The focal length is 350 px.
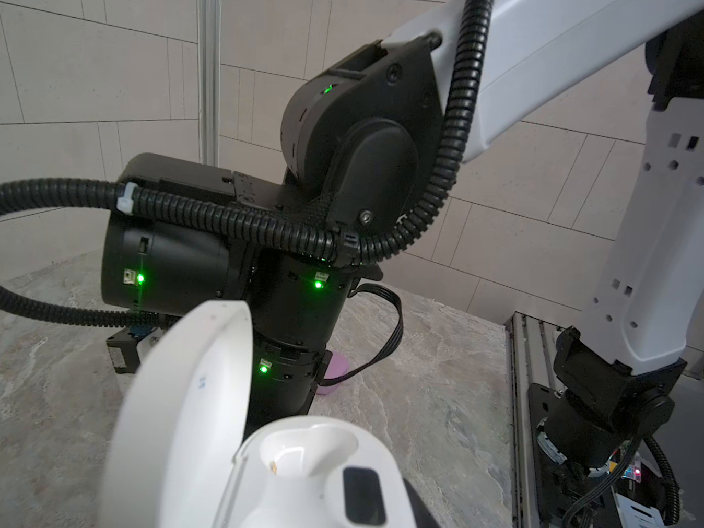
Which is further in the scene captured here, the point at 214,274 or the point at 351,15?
the point at 351,15

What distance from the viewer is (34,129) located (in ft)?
1.597

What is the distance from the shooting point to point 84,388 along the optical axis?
1.137 feet

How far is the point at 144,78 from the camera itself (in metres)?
0.631

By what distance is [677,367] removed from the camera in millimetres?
339

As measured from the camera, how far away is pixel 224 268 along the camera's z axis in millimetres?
157

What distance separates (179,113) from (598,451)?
855 millimetres

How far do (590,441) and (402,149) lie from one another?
0.381 m

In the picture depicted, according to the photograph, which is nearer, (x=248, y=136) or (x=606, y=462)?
(x=606, y=462)

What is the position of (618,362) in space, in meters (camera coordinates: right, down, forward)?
(0.241, 0.086, 0.342)

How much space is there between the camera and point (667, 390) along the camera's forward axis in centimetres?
34.6

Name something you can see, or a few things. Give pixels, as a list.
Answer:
- open case (302,506)

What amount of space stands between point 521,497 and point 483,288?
40.4 centimetres

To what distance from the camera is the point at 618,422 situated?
36.3 centimetres

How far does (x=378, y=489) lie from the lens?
0.069 m

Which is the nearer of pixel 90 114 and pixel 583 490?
pixel 583 490

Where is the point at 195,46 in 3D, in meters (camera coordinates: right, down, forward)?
(-0.324, -0.414, 0.717)

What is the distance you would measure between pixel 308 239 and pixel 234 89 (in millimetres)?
735
